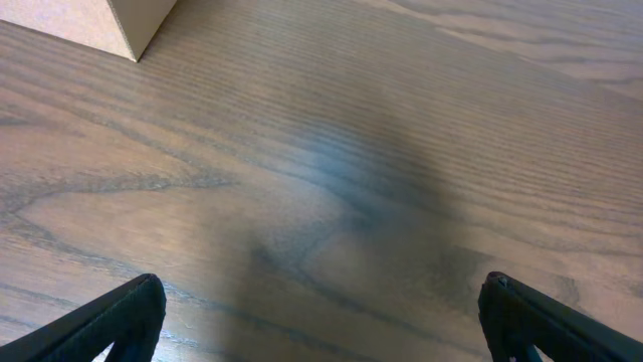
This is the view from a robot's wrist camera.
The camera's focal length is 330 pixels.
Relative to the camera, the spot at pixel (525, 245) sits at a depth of 20.2 centimetres.
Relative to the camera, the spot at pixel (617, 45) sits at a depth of 30.5 centimetres.
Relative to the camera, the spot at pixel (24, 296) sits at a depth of 14.5 centimetres.
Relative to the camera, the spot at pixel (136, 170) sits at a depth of 17.6 centimetres.
